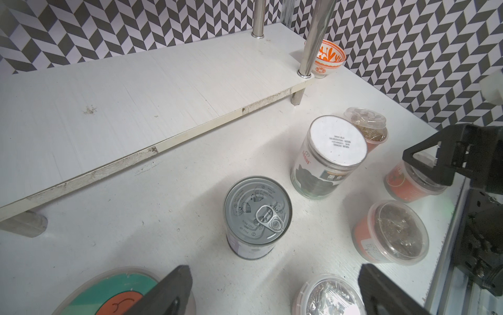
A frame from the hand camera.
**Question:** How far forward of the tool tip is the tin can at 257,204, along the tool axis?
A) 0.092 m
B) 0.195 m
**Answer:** A

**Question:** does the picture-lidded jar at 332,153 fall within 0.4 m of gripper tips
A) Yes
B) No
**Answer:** A

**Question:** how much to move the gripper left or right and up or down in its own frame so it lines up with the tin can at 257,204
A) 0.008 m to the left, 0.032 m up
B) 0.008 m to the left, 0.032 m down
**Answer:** B

